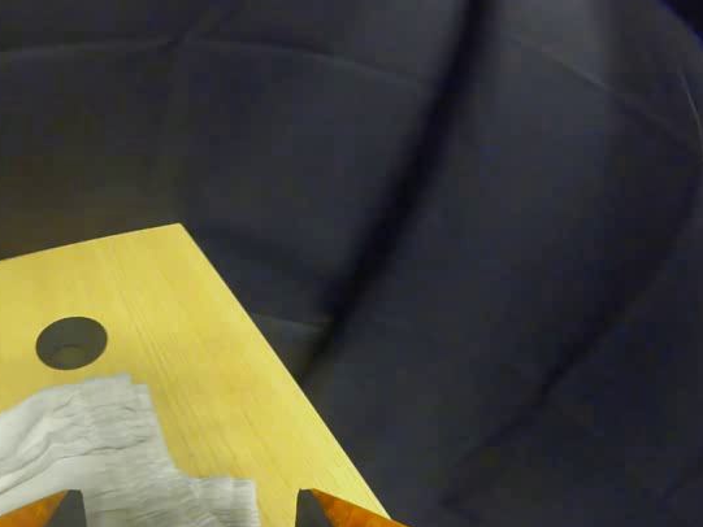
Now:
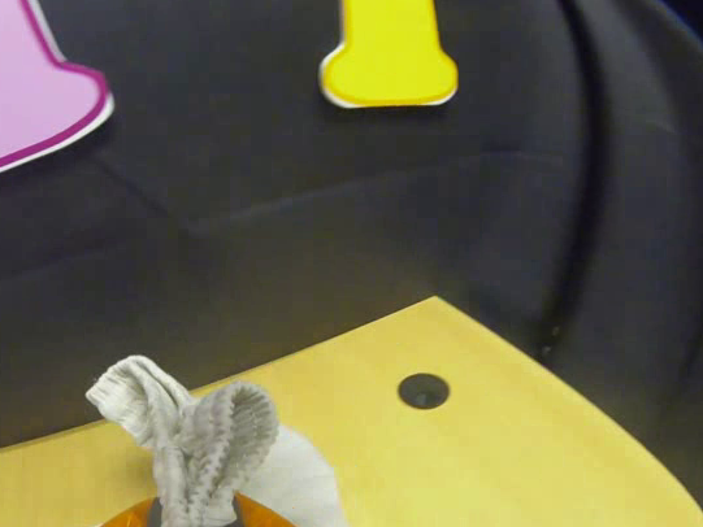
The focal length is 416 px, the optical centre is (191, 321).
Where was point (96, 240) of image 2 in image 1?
out of view
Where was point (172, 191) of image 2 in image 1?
[66, 60]
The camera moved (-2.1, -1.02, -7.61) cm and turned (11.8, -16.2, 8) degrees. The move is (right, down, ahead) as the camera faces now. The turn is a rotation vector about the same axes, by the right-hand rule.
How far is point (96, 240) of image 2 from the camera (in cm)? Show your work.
Same point in image 1: out of view, so can't triangulate
Depth ≈ 36.2 cm
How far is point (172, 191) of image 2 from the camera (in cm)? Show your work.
Same point in image 1: (66, 60)
Lens distortion: too large to triangulate
Depth ≈ 35.0 cm
